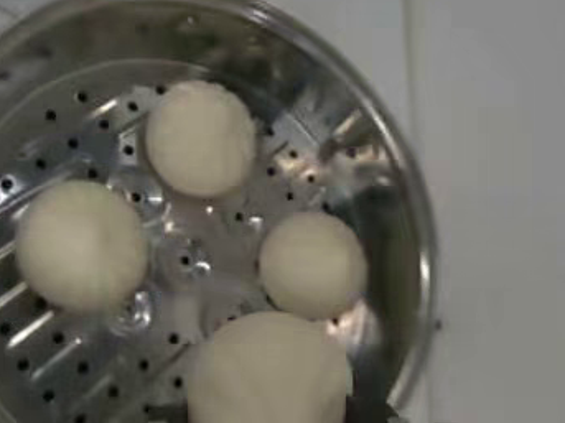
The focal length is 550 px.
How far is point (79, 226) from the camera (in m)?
0.296
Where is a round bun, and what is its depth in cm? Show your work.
Pixel: (312, 255)
Opposite edges: (259, 265), (366, 265)
Size in pixels = 366 - 259 = 107 px
Real size ≈ 7.1 cm
Depth = focal length · real size / size in pixels = 550 · 7.1 / 107 = 36.5 cm
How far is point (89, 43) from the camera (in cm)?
33.1
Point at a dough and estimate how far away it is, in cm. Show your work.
Pixel: (201, 127)
Opposite edges: (200, 81), (200, 196)
Size in pixels = 196 - 81 = 115 px
Real size ≈ 7.1 cm
Depth = focal length · real size / size in pixels = 550 · 7.1 / 115 = 34.0 cm
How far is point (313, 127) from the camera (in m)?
0.388
